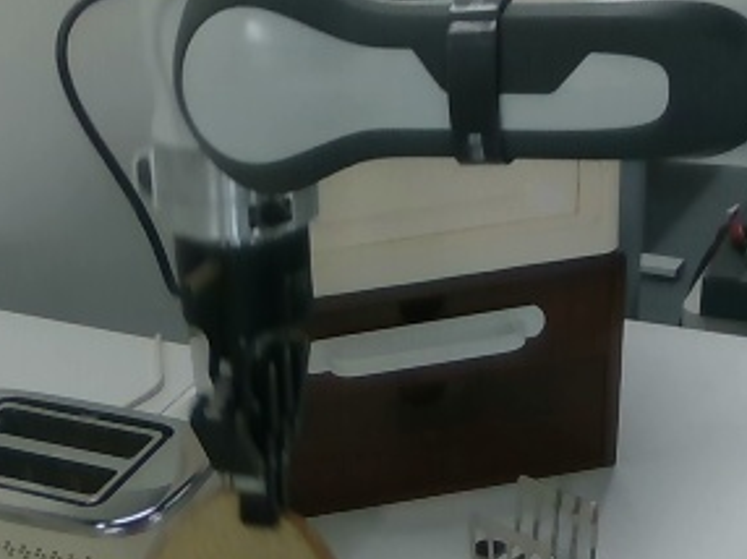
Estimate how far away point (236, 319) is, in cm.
85.6
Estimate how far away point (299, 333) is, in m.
0.947
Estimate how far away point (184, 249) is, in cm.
85.5
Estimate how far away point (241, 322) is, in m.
0.856
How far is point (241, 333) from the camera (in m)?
0.859
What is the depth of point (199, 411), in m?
0.858
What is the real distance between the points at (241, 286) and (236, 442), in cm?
8.6
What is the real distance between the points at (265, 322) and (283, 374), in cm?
6.1
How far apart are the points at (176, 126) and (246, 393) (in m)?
0.153
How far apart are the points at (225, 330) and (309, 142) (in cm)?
19.3
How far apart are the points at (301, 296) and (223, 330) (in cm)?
4.7
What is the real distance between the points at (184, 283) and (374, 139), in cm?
21.8
